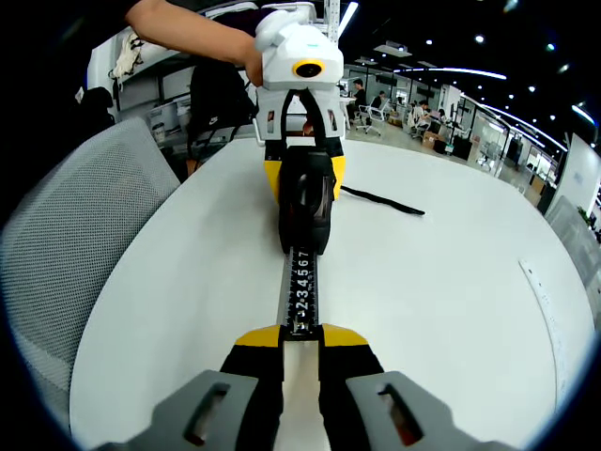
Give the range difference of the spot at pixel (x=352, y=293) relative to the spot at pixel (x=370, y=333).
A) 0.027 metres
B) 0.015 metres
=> A) 0.027 metres
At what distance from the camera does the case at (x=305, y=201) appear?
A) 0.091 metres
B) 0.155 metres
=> B) 0.155 metres
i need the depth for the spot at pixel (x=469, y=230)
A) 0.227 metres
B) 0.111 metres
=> A) 0.227 metres
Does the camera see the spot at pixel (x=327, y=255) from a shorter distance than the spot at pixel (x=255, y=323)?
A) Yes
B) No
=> B) No
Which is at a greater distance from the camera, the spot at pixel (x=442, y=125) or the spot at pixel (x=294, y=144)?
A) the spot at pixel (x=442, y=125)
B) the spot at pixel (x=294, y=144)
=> A) the spot at pixel (x=442, y=125)
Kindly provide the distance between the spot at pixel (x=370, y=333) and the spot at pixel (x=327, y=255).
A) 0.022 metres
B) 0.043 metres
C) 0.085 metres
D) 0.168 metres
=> C) 0.085 metres
